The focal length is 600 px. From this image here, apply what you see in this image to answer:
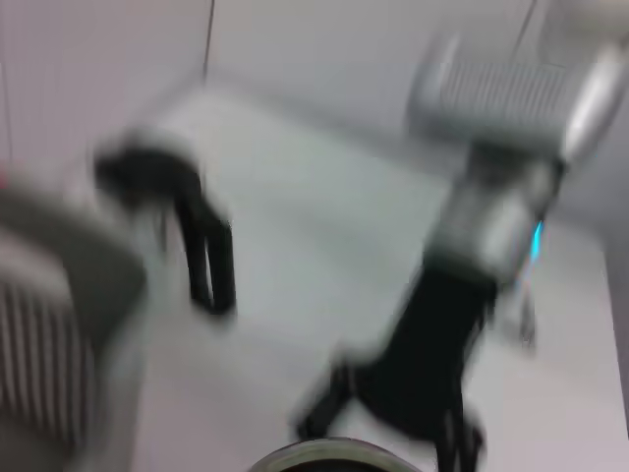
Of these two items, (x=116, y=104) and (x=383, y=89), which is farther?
(x=383, y=89)

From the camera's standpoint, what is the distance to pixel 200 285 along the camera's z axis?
450mm

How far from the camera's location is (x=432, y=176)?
766mm

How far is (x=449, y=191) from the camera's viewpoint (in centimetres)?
74.9

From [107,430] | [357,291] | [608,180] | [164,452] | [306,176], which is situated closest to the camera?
[107,430]

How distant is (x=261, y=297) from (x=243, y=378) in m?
0.088

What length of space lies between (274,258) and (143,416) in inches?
8.08

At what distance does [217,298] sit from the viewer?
45.3cm

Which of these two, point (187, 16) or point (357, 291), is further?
point (187, 16)

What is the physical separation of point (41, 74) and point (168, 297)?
0.229 m

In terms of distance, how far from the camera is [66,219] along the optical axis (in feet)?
1.021

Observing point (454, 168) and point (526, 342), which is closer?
point (526, 342)

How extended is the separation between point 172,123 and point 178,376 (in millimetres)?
355

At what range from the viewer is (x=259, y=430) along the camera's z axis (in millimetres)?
446

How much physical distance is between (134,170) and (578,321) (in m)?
0.473

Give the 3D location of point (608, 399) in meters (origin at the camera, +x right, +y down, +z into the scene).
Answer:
(0.277, 0.147, 0.557)

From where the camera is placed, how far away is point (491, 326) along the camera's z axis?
1.930ft

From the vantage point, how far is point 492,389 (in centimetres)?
53.1

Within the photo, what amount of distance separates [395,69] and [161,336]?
490 millimetres

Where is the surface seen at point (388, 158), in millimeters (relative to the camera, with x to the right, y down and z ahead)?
(104, -105, 772)

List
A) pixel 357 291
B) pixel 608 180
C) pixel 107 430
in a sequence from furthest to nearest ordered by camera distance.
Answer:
1. pixel 608 180
2. pixel 357 291
3. pixel 107 430

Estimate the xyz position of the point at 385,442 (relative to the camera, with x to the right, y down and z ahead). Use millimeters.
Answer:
(60, 157, 464)

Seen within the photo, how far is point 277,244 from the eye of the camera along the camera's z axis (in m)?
0.600
